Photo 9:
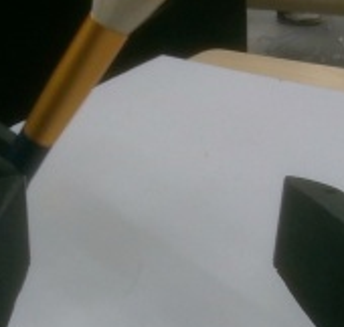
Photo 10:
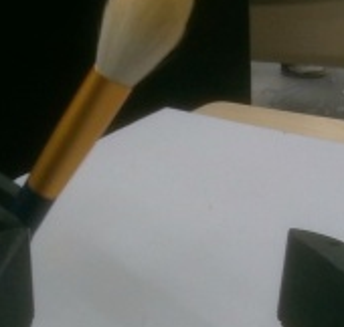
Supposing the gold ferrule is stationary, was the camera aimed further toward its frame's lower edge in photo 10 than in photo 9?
No.

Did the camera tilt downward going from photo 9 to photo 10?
No.

